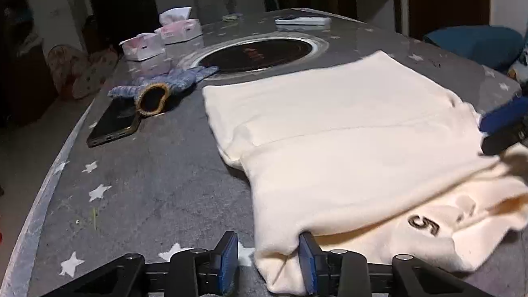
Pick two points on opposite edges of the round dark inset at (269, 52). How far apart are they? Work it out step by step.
Physical span ≈ 23.0 cm
Endpoints: (199, 64), (312, 46)
Apparent span = √((312 − 199)² + (64 − 46)²) = 114 px
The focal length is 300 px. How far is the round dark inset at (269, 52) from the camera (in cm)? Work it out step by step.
Distance from the camera = focal length × physical span / apparent span = 300 × 23.0 / 114 = 60.5 cm
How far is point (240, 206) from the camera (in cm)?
22.0
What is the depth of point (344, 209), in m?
0.171
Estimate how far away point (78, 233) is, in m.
0.218
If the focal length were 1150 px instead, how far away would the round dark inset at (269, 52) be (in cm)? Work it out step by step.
Distance from the camera = focal length × physical span / apparent span = 1150 × 23.0 / 114 = 232.0 cm
